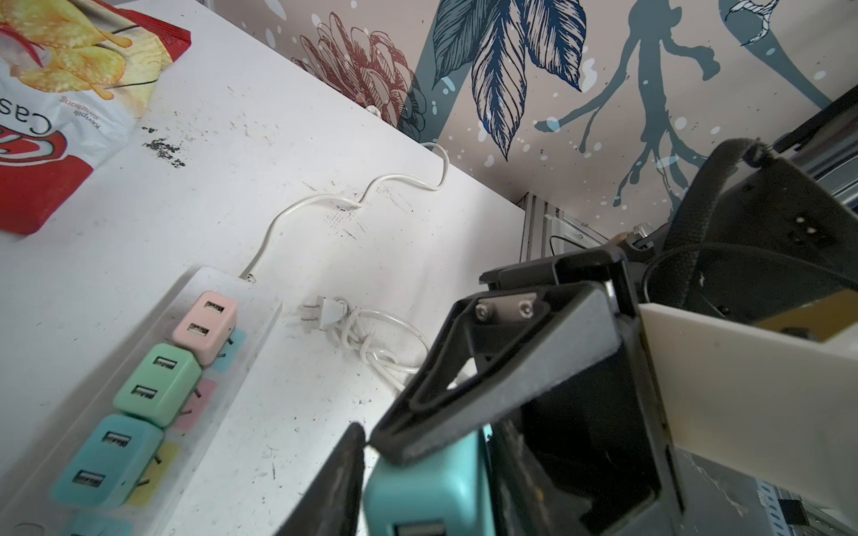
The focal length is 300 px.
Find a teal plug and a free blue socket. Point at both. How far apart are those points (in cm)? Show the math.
Teal plug: pixel (156, 389), depth ~ 19.2 cm
Free blue socket: pixel (96, 483), depth ~ 16.5 cm
Offset in the image plane ~ 3.8 cm
Depth offset = 19.2 - 16.5 = 2.7 cm
Total distance = sqrt(offset in the image plane**2 + depth offset**2) = sqrt(3.8**2 + 2.7**2) = 4.7 cm
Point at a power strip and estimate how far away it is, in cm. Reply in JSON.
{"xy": [177, 470], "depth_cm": 20.9}
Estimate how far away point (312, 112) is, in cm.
48.9
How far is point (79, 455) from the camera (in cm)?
16.6
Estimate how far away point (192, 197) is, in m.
0.340
